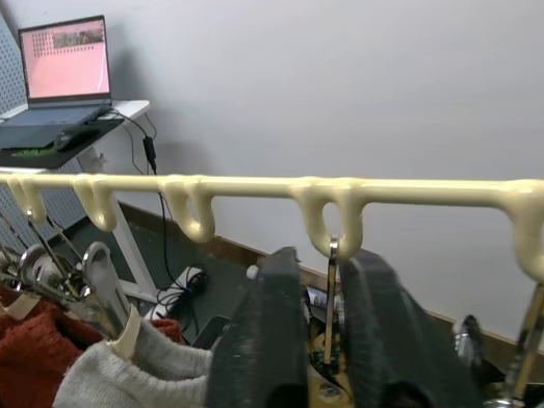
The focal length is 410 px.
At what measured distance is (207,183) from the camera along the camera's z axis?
0.335ft

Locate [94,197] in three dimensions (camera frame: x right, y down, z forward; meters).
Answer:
(-0.053, -0.002, 0.121)

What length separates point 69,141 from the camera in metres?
0.94

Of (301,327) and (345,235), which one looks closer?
(301,327)

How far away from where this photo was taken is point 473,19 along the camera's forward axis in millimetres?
653

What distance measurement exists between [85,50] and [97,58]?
0.05 metres

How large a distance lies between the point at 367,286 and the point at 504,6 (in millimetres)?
719

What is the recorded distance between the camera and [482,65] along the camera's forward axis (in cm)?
67.8

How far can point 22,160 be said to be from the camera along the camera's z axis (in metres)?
0.94

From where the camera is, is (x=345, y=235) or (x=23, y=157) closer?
(x=345, y=235)

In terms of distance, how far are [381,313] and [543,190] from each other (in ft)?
0.12

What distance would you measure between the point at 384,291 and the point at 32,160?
1028 millimetres

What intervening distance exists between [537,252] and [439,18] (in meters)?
0.72

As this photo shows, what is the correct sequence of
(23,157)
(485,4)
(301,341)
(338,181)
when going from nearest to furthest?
(301,341), (338,181), (485,4), (23,157)

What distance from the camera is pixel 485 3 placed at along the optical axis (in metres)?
0.64

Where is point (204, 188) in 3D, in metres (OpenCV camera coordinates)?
(-0.017, -0.004, 0.103)

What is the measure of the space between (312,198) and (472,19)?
710 millimetres

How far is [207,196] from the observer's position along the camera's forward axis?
104 mm

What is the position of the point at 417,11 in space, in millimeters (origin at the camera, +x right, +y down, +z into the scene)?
(250, -330, 695)

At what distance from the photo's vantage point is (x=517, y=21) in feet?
2.04

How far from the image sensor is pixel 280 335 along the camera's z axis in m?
0.07

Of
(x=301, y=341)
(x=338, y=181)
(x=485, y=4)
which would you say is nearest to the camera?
(x=301, y=341)

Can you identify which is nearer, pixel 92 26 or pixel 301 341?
pixel 301 341
